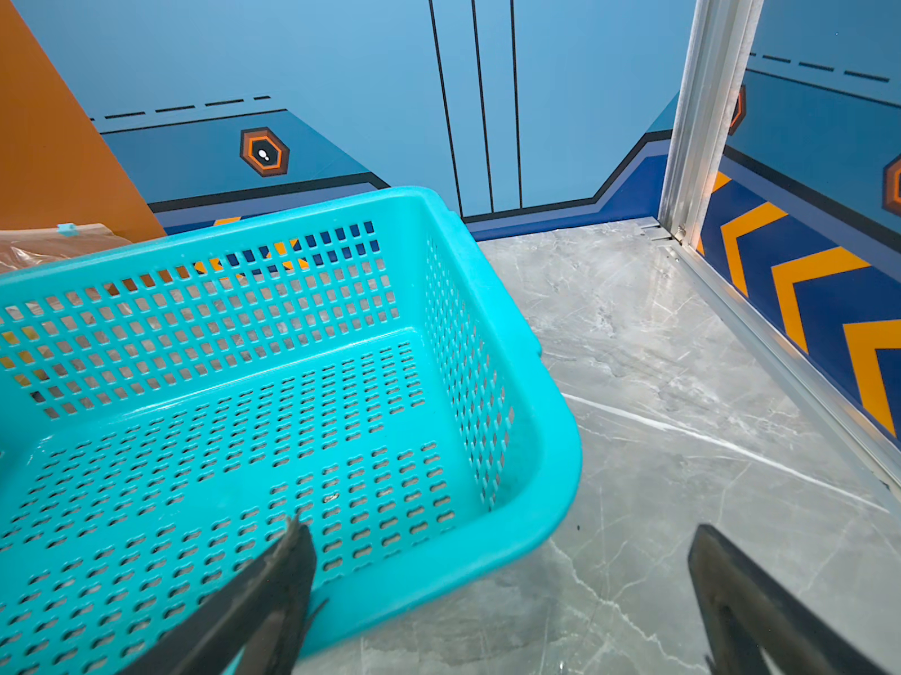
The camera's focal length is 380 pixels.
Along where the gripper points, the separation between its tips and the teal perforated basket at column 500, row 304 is 8 cm.
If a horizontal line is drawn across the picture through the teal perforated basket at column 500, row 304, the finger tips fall below it.
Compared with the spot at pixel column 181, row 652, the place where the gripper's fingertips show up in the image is higher.
